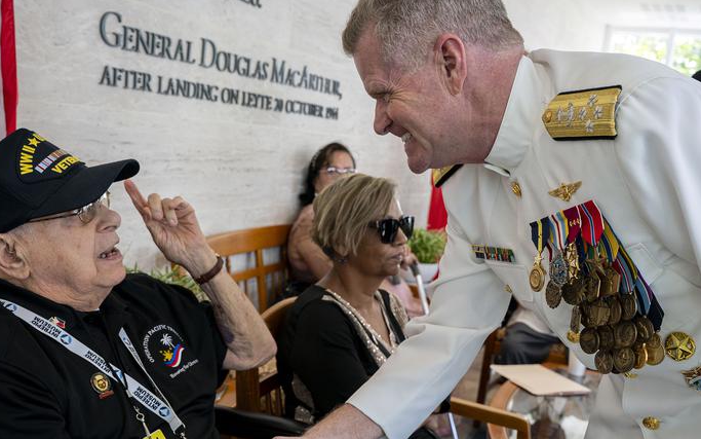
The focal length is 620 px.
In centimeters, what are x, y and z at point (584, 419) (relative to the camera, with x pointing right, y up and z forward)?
(99, -85, 259)

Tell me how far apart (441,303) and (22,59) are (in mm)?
1760

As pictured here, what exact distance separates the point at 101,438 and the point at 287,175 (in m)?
2.63

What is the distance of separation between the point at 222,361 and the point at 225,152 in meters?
1.70

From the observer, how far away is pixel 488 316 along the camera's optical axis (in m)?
1.39

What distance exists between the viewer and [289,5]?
363 cm

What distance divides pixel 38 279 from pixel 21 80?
115cm

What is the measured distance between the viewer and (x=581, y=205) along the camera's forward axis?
3.33ft

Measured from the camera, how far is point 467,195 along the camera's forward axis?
1.37 m

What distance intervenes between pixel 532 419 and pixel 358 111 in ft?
8.66

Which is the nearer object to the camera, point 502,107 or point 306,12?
point 502,107

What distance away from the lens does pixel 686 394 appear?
1.01m

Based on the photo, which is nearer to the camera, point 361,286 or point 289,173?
point 361,286

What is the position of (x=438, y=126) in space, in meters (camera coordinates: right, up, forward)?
(0.16, 0.17, 1.14)

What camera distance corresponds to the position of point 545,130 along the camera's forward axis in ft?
3.54

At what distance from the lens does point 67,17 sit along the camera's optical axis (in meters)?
2.38

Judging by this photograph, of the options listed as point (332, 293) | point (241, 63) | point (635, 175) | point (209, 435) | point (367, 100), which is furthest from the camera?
point (367, 100)

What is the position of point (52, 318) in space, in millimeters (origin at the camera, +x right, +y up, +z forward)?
(-647, -215, 1358)

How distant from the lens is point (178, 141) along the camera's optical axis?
2.97m

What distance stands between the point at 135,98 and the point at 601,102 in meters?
2.23

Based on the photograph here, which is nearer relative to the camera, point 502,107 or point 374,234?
point 502,107

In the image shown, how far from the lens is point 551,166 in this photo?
1074 millimetres

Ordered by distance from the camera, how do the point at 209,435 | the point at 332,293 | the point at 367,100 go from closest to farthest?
the point at 209,435 < the point at 332,293 < the point at 367,100
